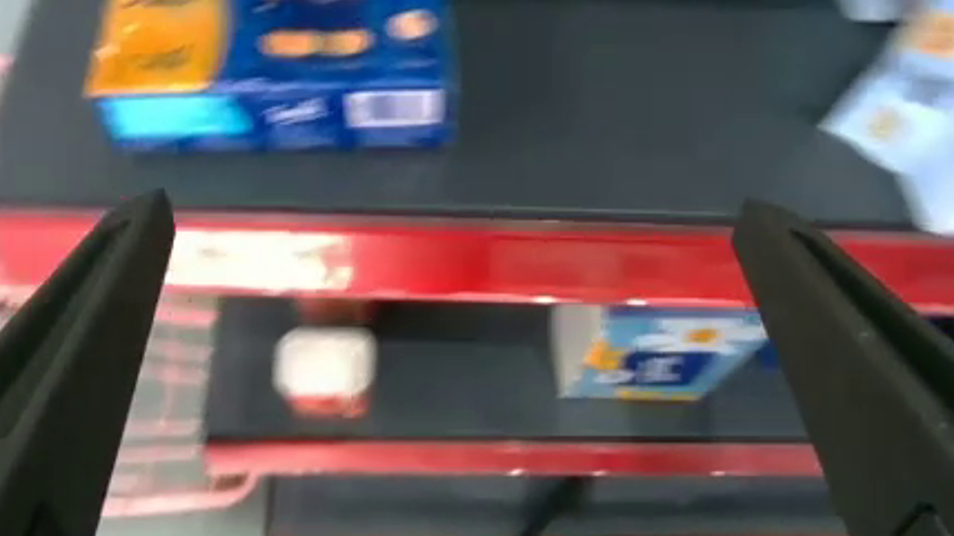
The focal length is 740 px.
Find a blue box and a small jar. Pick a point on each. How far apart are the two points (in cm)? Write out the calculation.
Blue box: at (276, 10), depth: about 34.7 cm
Small jar: at (325, 368), depth: about 68.4 cm
Offset in the image plane: about 22.1 cm
Depth offset = 68.4 - 34.7 = 33.7 cm
Distance = sqrt(offset in the image plane^2 + depth offset^2) = sqrt(22.1^2 + 33.7^2) = 40.3 cm
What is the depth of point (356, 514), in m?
1.09
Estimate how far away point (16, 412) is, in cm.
8.7
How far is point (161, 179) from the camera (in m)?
0.37
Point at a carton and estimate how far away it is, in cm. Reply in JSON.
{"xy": [650, 348], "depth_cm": 61.3}
